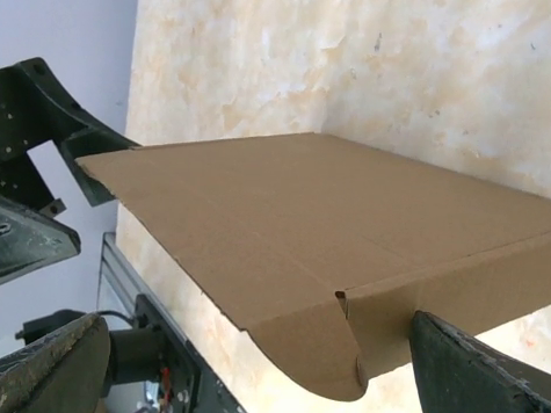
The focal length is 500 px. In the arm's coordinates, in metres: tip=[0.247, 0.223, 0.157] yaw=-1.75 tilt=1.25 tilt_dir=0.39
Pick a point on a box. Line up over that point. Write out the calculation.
Box: at (331, 236)
Spot straight below the gripper: (530, 311)
Gap right in the picture ≈ -0.003 m
Gap up in the picture ≈ 0.028 m
Picture right, in the arm's axes = (cos(yaw), sin(yaw)) = (cos(-1.75), sin(-1.75)) = (-0.178, -0.984)
Picture up, in the arm's axes = (-sin(yaw), cos(yaw)) = (0.984, -0.178)
Move = gap right * picture right + gap up * picture up = -0.003 * (-0.178, -0.984) + 0.028 * (0.984, -0.178) = (0.028, -0.002) m
Target = tip + move = (0.247, 0.223) + (0.028, -0.002) = (0.275, 0.221) m
Distance to move = sqrt(0.028^2 + (-0.002)^2) = 0.028 m
Lined up before moving (within 0.02 m)? 0.028 >= 0.02, so no
